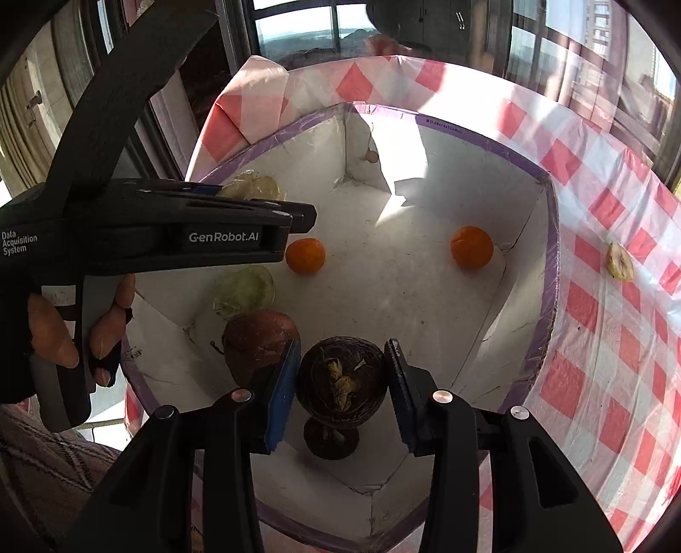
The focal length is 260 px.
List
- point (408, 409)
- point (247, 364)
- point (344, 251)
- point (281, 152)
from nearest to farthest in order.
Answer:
point (408, 409) → point (247, 364) → point (281, 152) → point (344, 251)

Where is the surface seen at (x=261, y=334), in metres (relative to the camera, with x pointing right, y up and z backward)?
(-0.055, -0.035, -0.173)

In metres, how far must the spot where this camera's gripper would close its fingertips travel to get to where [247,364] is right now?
0.077

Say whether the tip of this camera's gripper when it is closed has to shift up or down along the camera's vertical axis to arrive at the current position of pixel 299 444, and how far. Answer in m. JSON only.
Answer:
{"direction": "down", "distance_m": 0.092}

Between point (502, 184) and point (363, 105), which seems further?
point (363, 105)

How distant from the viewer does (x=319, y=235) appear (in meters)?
0.299

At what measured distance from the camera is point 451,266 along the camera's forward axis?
26.0 centimetres

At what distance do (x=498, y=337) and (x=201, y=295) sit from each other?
0.891 feet

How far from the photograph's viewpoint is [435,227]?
29.1cm

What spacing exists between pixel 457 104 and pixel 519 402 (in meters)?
0.396

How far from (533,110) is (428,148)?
20.1 cm

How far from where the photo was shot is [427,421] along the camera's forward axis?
2.77 inches

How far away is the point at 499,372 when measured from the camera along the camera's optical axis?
0.125 metres

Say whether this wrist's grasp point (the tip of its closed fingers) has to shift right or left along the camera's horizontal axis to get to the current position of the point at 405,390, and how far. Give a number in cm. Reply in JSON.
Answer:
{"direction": "right", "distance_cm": 2.1}

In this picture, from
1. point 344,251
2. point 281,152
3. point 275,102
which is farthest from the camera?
point 344,251

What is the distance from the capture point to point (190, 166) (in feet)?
0.602

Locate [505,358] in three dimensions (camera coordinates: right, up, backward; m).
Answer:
(0.097, -0.045, -0.130)

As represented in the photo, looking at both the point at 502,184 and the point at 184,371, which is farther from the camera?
the point at 502,184

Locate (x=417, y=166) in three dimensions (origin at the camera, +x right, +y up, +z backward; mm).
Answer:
(87, 136, -276)

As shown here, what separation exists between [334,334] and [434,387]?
0.150 meters

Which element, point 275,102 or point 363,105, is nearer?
point 275,102

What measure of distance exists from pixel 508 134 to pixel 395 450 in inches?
16.68

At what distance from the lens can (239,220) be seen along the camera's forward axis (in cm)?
8.5

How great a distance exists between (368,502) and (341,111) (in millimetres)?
377

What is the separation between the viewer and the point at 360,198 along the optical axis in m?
0.327

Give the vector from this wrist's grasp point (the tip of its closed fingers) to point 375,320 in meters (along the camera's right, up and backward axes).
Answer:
(0.029, 0.003, -0.107)

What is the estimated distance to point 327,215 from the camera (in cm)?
31.5
